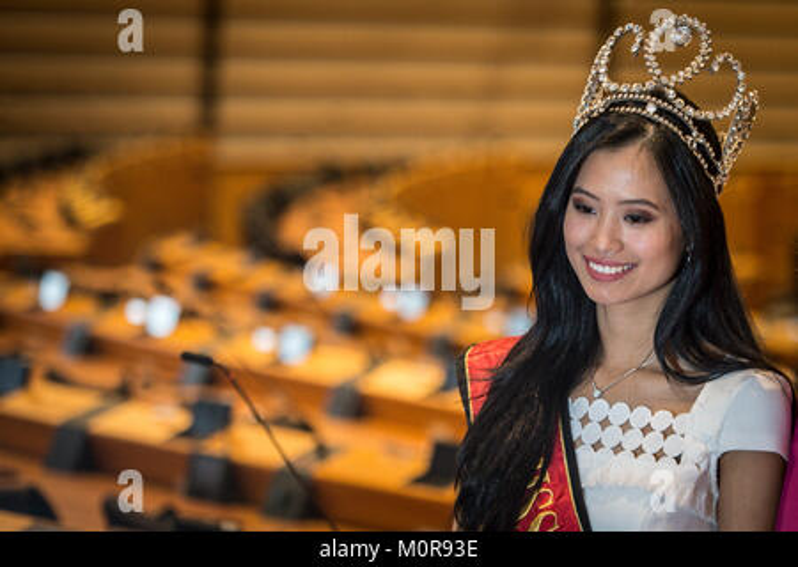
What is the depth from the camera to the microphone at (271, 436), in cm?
390.8
